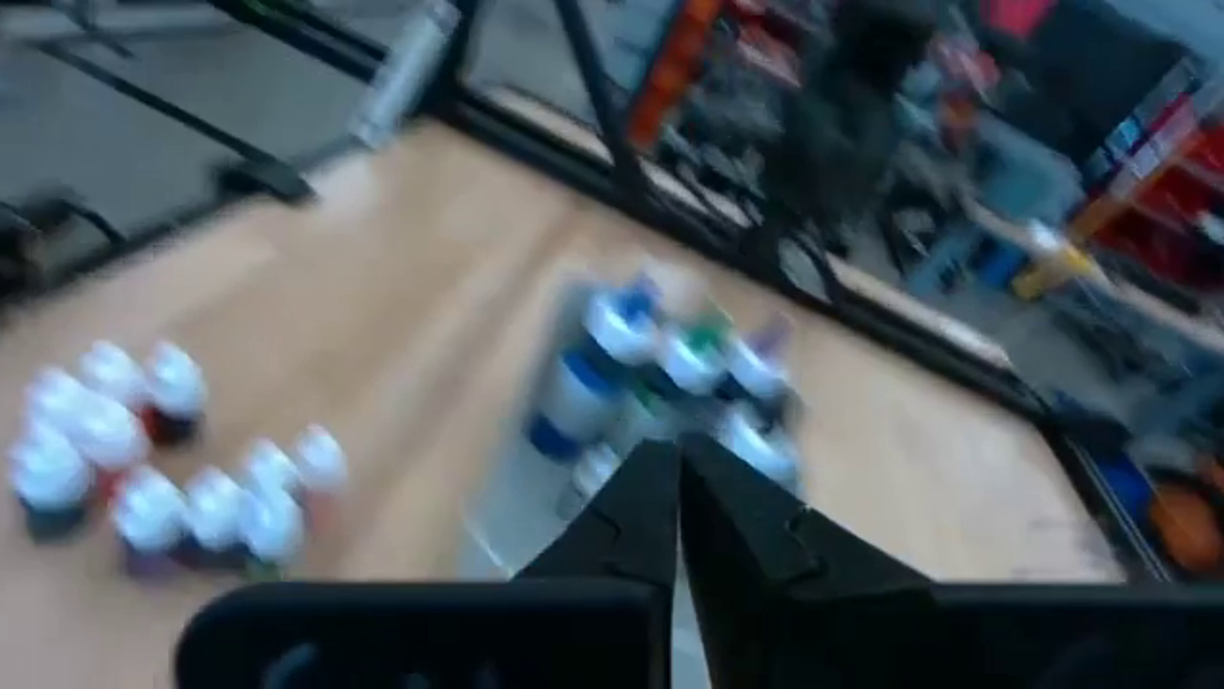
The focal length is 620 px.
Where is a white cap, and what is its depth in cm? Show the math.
Location: (176, 376)
Edges: (176, 347), (176, 414)
Apparent size = 414 - 347 = 67 px
Actual size ~ 2.7 cm
Distance from the camera = focal length * actual size / apparent size = 620 * 2.7 / 67 = 25.0 cm
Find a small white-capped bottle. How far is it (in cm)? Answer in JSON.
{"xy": [173, 418], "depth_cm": 24.8}
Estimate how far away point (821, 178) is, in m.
0.333
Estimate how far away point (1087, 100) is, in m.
3.569
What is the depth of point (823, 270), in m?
0.638
